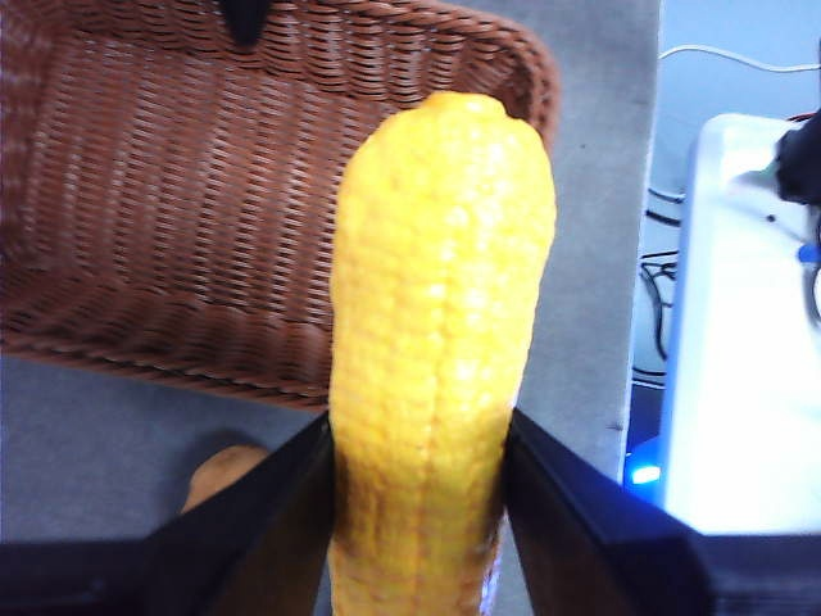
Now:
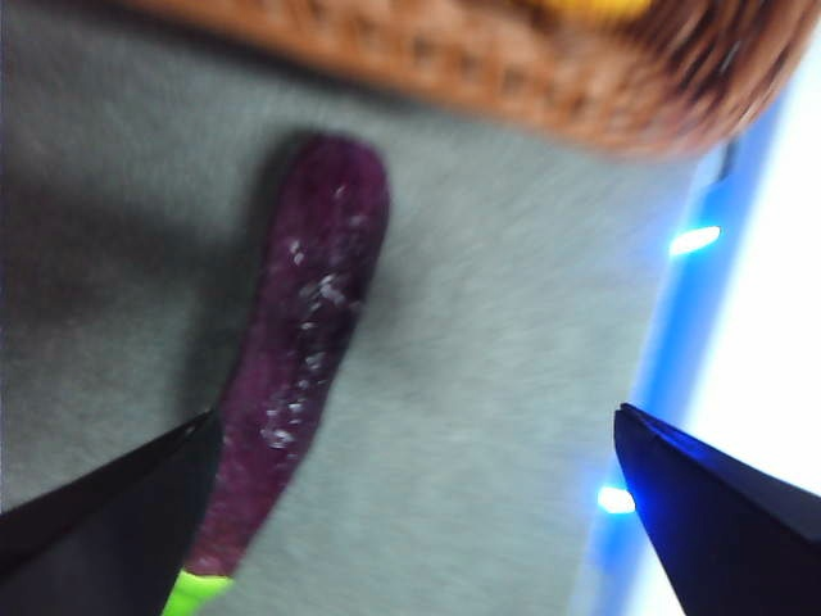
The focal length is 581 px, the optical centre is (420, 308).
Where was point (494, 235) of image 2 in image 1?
hidden
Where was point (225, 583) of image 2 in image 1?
out of view
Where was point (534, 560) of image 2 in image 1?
out of view
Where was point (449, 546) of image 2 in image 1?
out of view
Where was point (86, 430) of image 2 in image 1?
out of view
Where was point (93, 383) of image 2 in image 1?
out of view
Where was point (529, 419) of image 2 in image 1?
out of view
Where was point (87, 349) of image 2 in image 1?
out of view
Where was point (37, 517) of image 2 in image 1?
on the gripper
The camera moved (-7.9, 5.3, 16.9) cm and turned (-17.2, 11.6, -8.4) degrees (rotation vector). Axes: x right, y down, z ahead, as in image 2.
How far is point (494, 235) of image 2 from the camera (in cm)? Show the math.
In image 1: hidden, so can't triangulate
Depth by eye ≈ 21.8 cm
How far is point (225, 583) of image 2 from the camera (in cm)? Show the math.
In image 1: out of view, so can't triangulate
Depth by eye ≈ 18.6 cm
